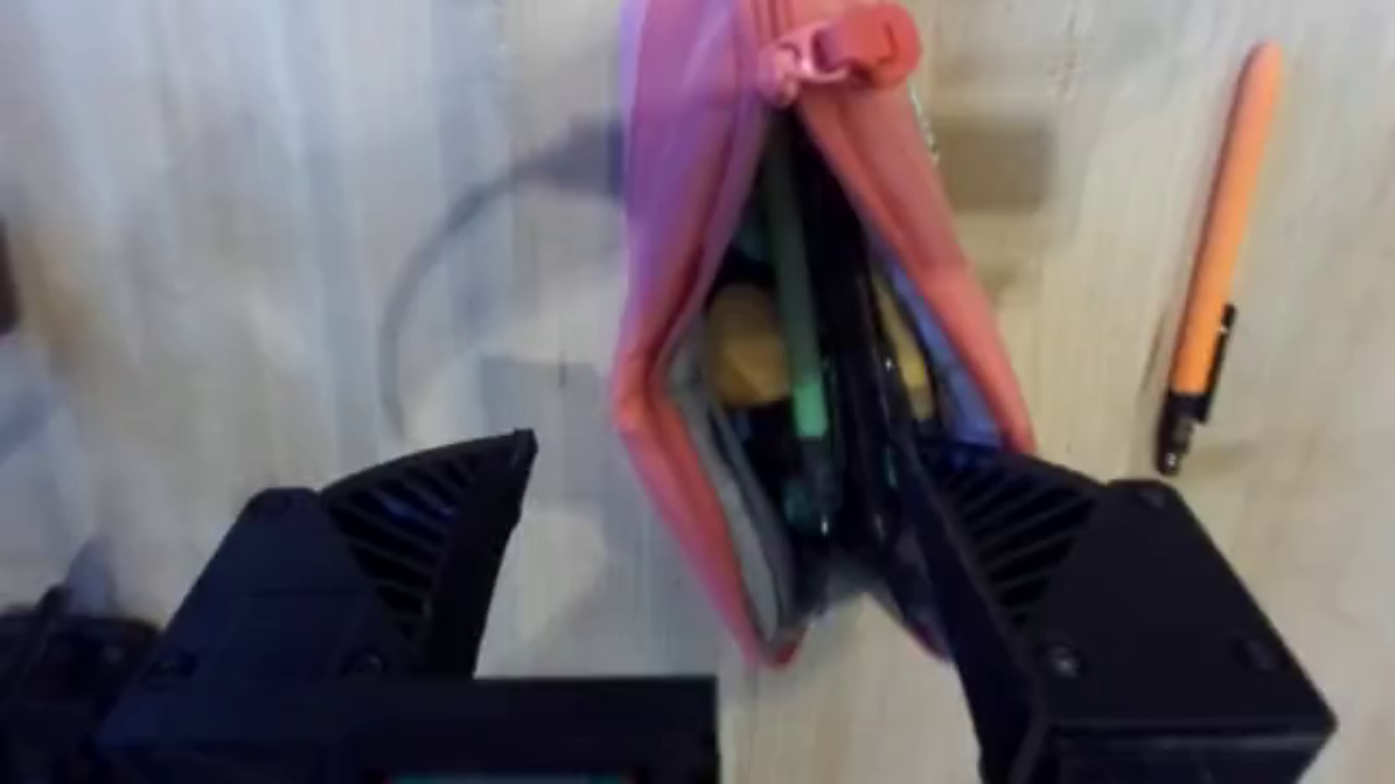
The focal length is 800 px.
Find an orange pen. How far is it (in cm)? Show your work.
Pixel: (1208, 319)
Endpoints: (1174, 473), (1269, 44)
Size in the image = √((1269 − 1174)² + (473 − 44)²) = 439 px
Actual size ≈ 14.4 cm
Depth = focal length × actual size ÷ size in the image = 800 × 14.4 ÷ 439 = 26.2 cm
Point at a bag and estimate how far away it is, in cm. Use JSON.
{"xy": [729, 62], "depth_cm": 17.6}
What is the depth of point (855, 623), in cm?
32.4
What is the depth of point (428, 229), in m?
0.275
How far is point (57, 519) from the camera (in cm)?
32.0
